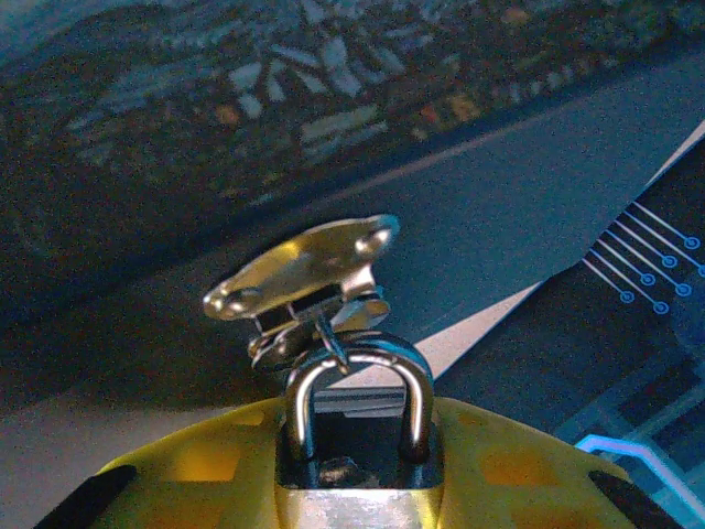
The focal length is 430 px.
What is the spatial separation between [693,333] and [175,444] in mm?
707

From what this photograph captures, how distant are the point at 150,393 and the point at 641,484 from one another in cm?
71.4

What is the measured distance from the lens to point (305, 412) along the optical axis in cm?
6.4

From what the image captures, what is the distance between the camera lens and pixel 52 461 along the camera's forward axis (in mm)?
73

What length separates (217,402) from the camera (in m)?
0.083

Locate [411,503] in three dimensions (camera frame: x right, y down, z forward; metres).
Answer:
(0.008, 0.034, 0.060)

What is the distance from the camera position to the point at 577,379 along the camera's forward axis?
0.642m

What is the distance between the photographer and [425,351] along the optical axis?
617 mm

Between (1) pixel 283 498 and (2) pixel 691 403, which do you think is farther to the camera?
(2) pixel 691 403

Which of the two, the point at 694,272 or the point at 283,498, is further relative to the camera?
the point at 694,272

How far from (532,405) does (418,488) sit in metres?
0.695

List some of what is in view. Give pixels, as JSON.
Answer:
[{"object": "padlock", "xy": [355, 398]}]

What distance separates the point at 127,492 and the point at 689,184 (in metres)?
0.771

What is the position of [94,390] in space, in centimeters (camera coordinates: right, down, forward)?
(-3.8, 1.8, 6.2)

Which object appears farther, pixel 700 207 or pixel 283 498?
pixel 700 207

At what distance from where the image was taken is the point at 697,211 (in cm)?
59.9

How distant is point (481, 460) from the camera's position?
0.220 ft

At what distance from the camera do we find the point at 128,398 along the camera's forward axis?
0.068 meters
